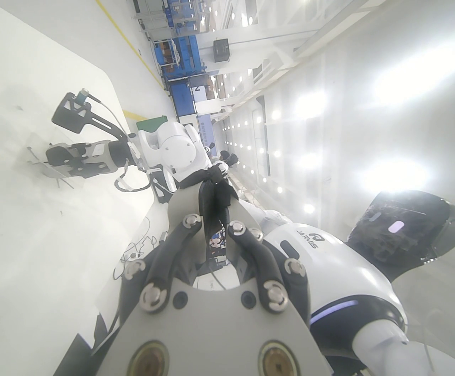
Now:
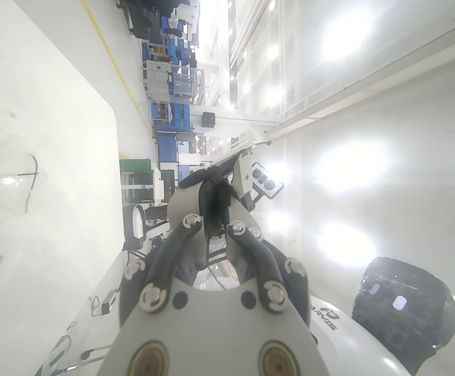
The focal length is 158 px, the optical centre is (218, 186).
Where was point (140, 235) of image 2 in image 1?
[176, 189]
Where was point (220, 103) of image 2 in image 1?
[234, 20]
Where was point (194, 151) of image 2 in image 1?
[212, 96]
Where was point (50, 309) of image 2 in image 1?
[109, 240]
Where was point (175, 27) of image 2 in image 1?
out of view
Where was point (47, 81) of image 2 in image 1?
[34, 66]
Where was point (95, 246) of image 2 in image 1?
[129, 200]
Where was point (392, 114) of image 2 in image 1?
out of view
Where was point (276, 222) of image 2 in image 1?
[308, 162]
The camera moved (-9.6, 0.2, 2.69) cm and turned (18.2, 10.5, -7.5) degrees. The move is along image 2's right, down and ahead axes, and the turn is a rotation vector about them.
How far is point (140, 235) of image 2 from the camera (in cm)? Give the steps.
Match in image 1: (176, 189)
Lens distortion: small
Without the rotation = (176, 189) rotated by (-18.2, -10.5, 7.5) degrees = (136, 235)
Shift in x = 136 − 140 = -4 px, too small to triangulate
Depth by eye ≈ 238.4 cm
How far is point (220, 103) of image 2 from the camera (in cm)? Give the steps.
Match in image 1: (234, 20)
Lens distortion: small
Without the rotation = (234, 20) rotated by (-18.2, -10.5, 7.5) degrees = (218, 103)
Shift in x = 218 − 220 = -2 px, too small to triangulate
Depth by eye ≈ 635.9 cm
